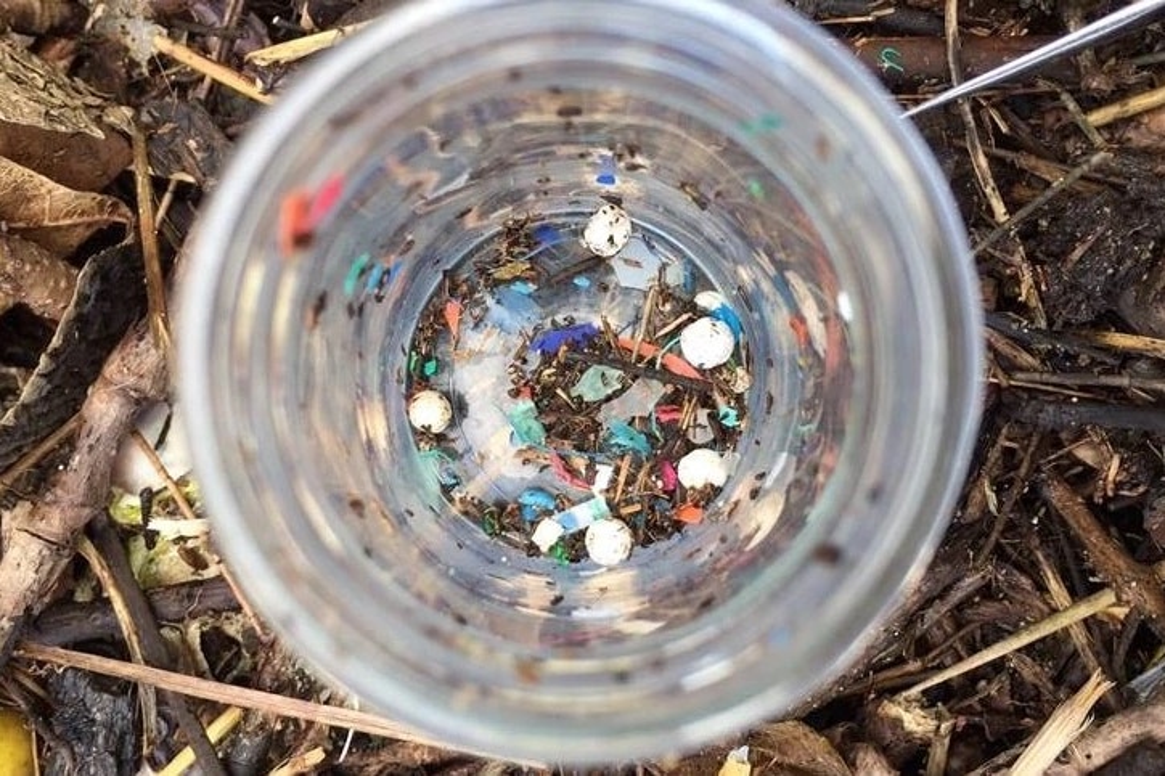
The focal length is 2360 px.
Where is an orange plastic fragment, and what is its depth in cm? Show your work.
Pixel: (666, 362)
Edges: (619, 338), (706, 378)
Apparent span = sqrt((706 - 619)**2 + (378 - 338)**2) = 96 px
Physical span ~ 1.1 cm
Depth = focal length * physical span / apparent span = 2360 * 1.1 / 96 = 27.0 cm
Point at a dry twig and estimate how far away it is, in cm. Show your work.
Pixel: (225, 693)
Edges: (20, 648), (441, 744)
Apparent span = sqrt((441 - 20)**2 + (744 - 648)**2) = 432 px
Physical span ~ 5.0 cm
Depth = focal length * physical span / apparent span = 2360 * 5.0 / 432 = 27.3 cm
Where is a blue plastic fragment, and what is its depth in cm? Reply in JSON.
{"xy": [564, 338], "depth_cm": 26.7}
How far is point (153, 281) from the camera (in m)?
0.274
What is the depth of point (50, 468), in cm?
27.7
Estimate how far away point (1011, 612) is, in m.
0.274
